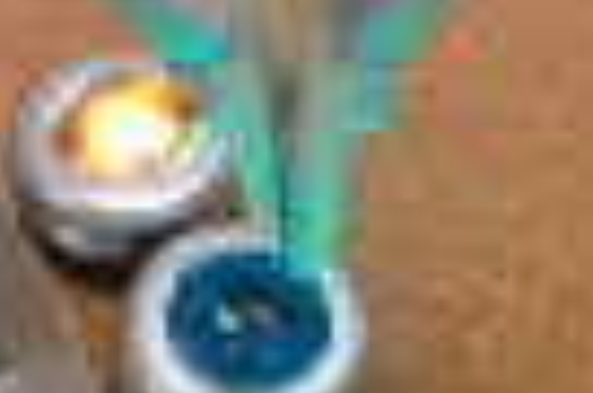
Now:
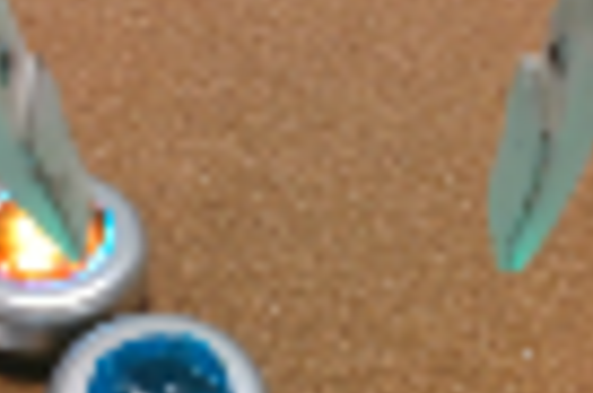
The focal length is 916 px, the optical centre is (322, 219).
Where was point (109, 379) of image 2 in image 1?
[191, 295]
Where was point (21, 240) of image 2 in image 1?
[101, 131]
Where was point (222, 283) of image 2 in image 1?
hidden
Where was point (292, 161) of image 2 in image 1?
[402, 62]
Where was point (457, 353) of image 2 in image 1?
[586, 287]
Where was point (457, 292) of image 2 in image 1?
[588, 218]
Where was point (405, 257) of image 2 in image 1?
[528, 176]
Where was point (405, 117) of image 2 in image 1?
[534, 17]
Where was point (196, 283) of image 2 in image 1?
hidden
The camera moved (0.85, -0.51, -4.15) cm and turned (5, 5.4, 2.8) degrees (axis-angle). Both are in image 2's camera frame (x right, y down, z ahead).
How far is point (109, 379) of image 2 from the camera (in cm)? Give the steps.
Same point in image 1: (191, 295)
Lens distortion: small
Corrected for the turn = (191, 295) rotated by (-5, -5.4, -2.8) degrees = (105, 387)
Parallax in y = 387 - 379 = 8 px, too small to triangulate
Depth by eye ≈ 27.9 cm
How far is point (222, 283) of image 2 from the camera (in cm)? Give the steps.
Same point in image 1: hidden, so can't triangulate
Depth by eye ≈ 35.9 cm
